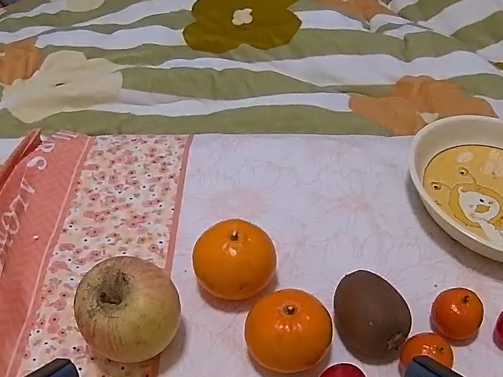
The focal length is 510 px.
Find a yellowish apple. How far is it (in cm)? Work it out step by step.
Position in the image: (127, 310)
Edge pixels: (99, 263), (157, 356)
Apparent span = sqrt((157 - 99)**2 + (356 - 263)**2) = 110 px
Real span ~ 7.3 cm
Distance from the camera = focal length * real span / apparent span = 510 * 7.3 / 110 = 33.8 cm
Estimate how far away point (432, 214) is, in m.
0.409
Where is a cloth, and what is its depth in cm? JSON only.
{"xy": [318, 198], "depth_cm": 45.5}
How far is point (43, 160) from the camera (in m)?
0.495
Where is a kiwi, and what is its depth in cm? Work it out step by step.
Position in the image: (373, 314)
Edge pixels: (334, 296), (405, 339)
Apparent span = sqrt((405 - 334)**2 + (339 - 296)**2) = 83 px
Real span ~ 5.9 cm
Distance from the camera = focal length * real span / apparent span = 510 * 5.9 / 83 = 36.3 cm
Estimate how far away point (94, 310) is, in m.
0.316
